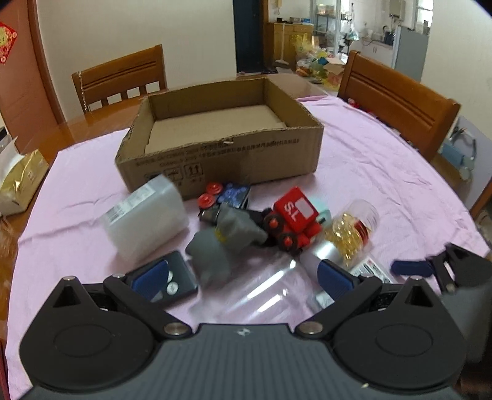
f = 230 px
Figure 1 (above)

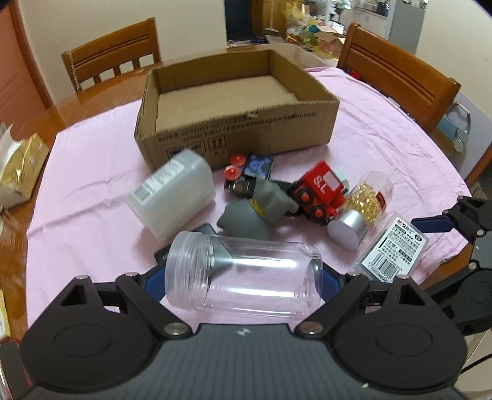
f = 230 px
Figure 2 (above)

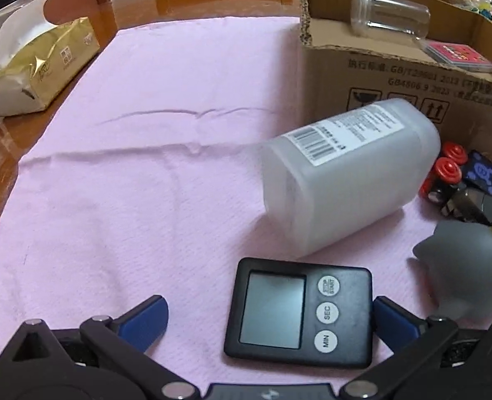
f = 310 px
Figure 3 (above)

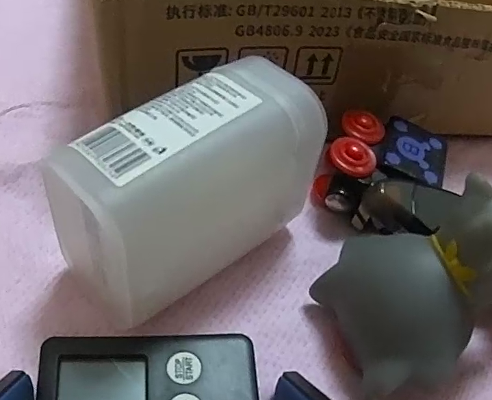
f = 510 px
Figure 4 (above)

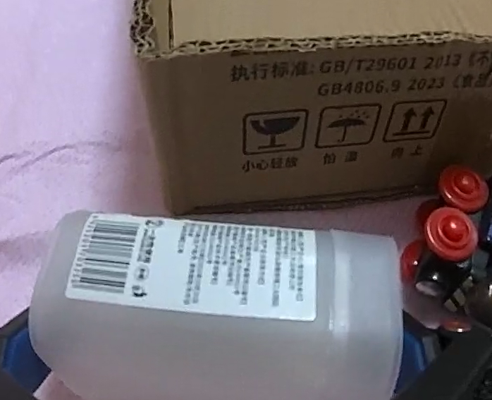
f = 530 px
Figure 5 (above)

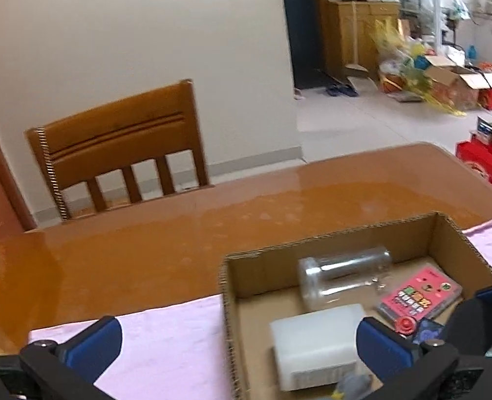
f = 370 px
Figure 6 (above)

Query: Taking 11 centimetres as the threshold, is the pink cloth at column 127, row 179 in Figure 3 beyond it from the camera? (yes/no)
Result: yes
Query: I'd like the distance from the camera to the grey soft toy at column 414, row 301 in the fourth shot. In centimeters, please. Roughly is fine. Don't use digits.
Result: fifteen centimetres
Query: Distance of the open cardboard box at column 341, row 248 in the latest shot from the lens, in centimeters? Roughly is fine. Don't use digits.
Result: thirty-six centimetres
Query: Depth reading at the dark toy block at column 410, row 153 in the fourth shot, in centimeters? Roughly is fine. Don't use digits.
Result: twenty-one centimetres
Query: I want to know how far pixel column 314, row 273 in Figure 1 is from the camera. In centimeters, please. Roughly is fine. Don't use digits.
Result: twenty centimetres
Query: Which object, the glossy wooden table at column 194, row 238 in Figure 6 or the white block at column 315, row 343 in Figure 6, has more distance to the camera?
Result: the glossy wooden table
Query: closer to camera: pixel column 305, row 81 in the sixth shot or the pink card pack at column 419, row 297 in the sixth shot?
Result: the pink card pack at column 419, row 297 in the sixth shot
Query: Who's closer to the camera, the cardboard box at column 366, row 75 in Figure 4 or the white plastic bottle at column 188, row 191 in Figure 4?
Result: the white plastic bottle
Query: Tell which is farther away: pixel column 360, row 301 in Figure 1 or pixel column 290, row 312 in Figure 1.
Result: pixel column 290, row 312 in Figure 1
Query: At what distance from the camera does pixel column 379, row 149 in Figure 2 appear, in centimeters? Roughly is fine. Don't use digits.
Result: thirty-one centimetres
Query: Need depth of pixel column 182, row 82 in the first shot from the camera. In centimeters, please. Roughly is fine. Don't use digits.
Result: one hundred eighty-eight centimetres
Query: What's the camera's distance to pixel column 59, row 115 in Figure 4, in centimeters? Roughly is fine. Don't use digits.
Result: twenty-three centimetres
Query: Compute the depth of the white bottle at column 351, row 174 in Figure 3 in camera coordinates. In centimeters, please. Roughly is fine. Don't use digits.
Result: twelve centimetres
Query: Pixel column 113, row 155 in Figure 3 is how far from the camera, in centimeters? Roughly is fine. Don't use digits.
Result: twenty-two centimetres
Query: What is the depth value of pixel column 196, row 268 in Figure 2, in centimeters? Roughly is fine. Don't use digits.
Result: twelve centimetres
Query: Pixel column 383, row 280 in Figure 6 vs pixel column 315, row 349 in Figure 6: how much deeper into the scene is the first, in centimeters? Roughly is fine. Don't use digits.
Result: nine centimetres
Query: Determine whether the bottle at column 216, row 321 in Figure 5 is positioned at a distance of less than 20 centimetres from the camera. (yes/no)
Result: yes
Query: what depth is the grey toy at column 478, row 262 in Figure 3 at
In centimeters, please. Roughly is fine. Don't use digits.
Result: eleven centimetres
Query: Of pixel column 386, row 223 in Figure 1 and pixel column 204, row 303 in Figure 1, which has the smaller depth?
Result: pixel column 204, row 303 in Figure 1
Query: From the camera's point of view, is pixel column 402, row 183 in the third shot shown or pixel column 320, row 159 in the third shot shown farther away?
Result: pixel column 402, row 183 in the third shot shown
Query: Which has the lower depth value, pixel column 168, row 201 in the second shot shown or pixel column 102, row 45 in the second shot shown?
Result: pixel column 168, row 201 in the second shot shown
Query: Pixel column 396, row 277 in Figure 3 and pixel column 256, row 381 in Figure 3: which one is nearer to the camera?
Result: pixel column 256, row 381 in Figure 3
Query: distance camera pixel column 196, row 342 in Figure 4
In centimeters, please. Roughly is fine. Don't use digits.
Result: sixteen centimetres
